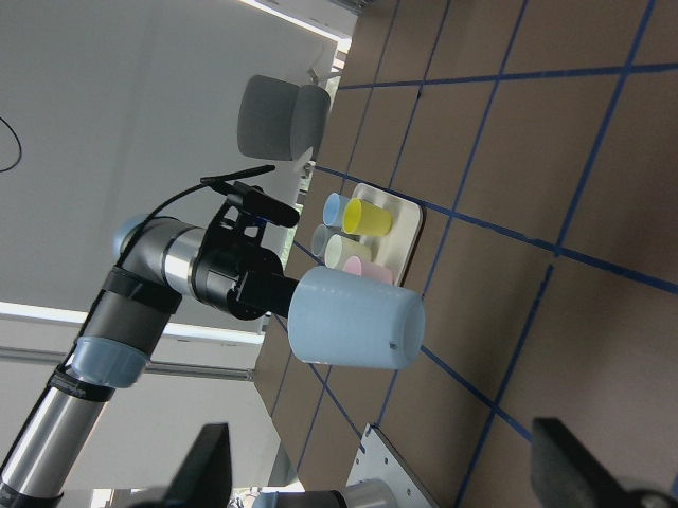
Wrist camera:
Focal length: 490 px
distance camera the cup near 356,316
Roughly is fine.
0.4 m
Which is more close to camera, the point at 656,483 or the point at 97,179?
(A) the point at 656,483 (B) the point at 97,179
A
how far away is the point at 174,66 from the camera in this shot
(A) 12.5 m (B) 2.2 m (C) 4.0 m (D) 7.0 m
B
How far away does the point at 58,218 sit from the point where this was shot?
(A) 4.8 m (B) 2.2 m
B
